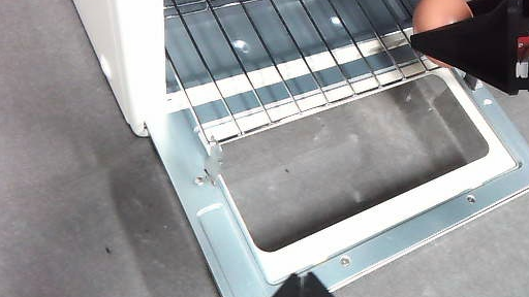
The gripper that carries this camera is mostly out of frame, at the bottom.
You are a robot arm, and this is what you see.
As shown by the wrist cam, the gripper reaches the egg in aim by moving up.
The fingertips would come level with the cream TOSHIBA toaster oven after a forward move of 28.5 cm.
The approach-axis offset between the TCP and the egg is 28.3 cm.
Laterally, the egg lies away from the gripper tips by 10.6 cm to the right.
